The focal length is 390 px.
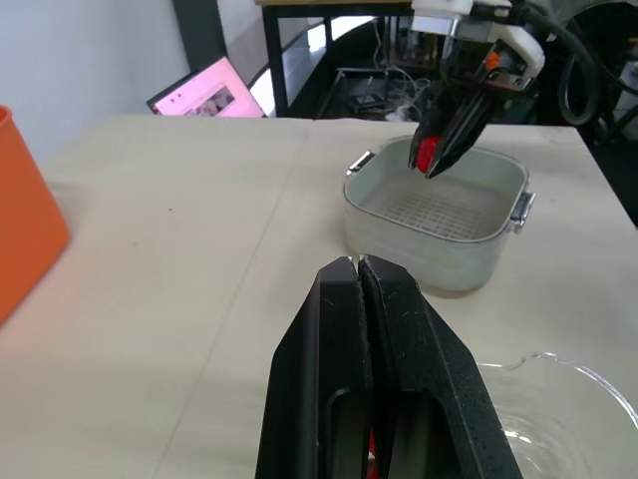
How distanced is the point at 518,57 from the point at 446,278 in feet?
0.576

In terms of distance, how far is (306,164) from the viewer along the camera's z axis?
1.751ft

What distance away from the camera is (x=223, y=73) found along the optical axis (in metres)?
1.001

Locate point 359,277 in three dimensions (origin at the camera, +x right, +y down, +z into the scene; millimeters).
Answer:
(8, 9, 82)

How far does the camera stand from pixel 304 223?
0.440 metres

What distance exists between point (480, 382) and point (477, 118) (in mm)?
280

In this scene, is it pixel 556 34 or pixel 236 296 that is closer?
pixel 556 34

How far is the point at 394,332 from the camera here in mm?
64

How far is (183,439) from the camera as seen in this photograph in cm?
27.1

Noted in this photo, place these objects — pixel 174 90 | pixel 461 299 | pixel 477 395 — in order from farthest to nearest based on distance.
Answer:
1. pixel 174 90
2. pixel 461 299
3. pixel 477 395

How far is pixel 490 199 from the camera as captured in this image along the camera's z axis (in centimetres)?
40.5

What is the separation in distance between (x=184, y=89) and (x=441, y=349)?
3.182 ft

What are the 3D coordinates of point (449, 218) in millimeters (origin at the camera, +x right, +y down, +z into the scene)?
(134, -19, 405)

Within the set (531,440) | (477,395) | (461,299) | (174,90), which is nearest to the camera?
(477,395)

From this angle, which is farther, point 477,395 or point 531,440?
point 531,440

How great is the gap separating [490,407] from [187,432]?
272 mm

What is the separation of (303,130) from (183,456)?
1.558 ft

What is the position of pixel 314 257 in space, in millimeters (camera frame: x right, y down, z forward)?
(-5, 21, 398)

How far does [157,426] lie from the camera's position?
0.915ft

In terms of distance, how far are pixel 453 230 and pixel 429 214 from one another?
3.2 cm

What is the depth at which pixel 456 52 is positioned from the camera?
0.962ft

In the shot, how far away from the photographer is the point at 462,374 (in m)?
0.061
